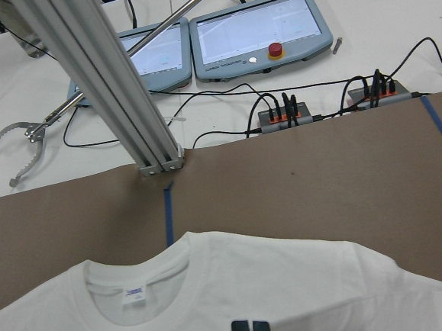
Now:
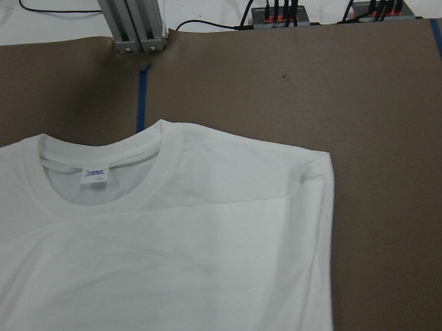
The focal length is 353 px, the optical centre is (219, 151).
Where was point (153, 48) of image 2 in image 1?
[172, 167]
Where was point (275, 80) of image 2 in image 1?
[286, 178]
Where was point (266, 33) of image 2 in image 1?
[270, 136]
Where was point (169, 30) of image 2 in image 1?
[185, 150]
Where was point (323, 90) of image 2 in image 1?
[332, 180]
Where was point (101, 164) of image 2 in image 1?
[138, 282]
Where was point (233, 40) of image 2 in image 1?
[241, 148]
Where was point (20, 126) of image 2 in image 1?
[67, 256]
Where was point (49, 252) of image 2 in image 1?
out of view
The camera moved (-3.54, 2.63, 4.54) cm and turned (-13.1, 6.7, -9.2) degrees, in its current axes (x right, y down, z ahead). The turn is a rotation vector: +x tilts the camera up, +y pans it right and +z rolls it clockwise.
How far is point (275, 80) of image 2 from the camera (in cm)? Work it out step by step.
In image 1: (286, 178)
Lens distortion: small
With the camera's turn undone = (286, 178) rotated by (13.1, -6.7, 9.2) degrees = (246, 104)
Parallax in x = 246 − 275 = -29 px
Pixels from centre = 246 − 219 = 27 px
Depth = (focal length × move right − pixels from centre × move ahead) / parallax = (353 × (-3.54) − 27 × 4.54) / (-29) = (-1249.62 − 122.58) / (-29) = -1372.2 / (-29) = 47.3 cm
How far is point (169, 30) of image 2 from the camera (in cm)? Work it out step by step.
In image 1: (185, 150)
Lens distortion: small
With the camera's turn undone = (185, 150) rotated by (13.1, -6.7, 9.2) degrees = (148, 58)
Parallax in y = 58 − 30 = 28 px
Pixels from centre = 58 − 151 = -93 px
Depth = (focal length × move down − pixels from centre × move ahead) / parallax = (353 × 2.63 − (-93) × 4.54) / 28 = (928.39 − (-422.22)) / 28 = 1350.61 / 28 = 48.2 cm
